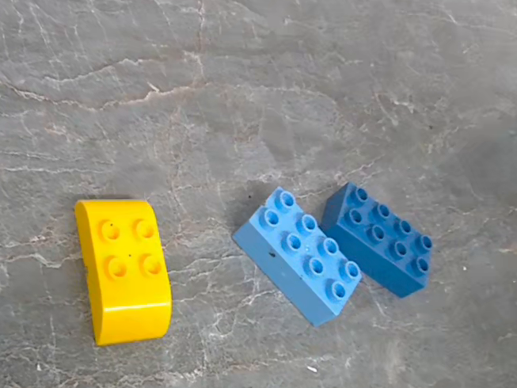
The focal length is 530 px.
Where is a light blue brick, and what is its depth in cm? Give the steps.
Position in the image: (283, 240)
Edge pixels: (257, 211), (344, 305)
Size in the image = sqrt((344 - 257)^2 + (305 - 211)^2) = 128 px
Physical size ≈ 6.2 cm
Distance = focal length * physical size / size in the image = 530 * 6.2 / 128 = 25.7 cm
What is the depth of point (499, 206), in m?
0.392
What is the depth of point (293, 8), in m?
0.373
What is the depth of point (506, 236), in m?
0.381
